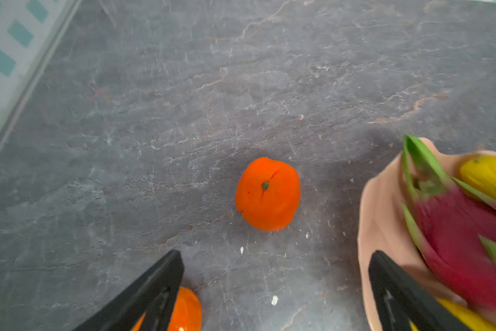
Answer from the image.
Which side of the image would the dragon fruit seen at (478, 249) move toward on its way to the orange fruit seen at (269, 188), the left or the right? Left.
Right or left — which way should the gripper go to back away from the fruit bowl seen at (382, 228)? Left.
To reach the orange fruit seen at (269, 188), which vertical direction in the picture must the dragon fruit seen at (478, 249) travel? Up.
